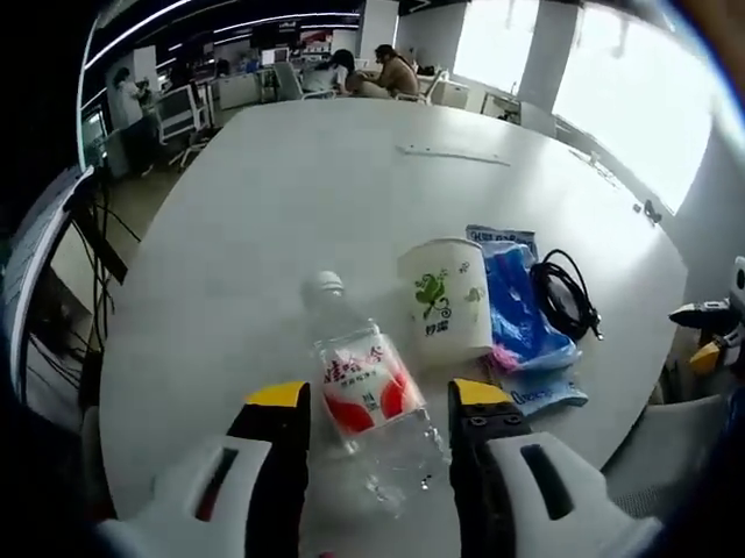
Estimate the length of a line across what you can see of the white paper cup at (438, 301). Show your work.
Real size: about 5.6 cm
Opposite edges: (408, 307), (486, 294)
Size in pixels = sqrt((486 - 408)^2 + (307 - 294)^2) = 79 px
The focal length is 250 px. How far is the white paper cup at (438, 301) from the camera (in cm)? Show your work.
Distance = focal length * real size / size in pixels = 250 * 5.6 / 79 = 17.7 cm
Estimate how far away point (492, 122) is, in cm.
84.1
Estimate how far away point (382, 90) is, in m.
1.896
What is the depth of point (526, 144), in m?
0.701
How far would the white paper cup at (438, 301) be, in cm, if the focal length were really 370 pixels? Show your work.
Distance = focal length * real size / size in pixels = 370 * 5.6 / 79 = 26.2 cm
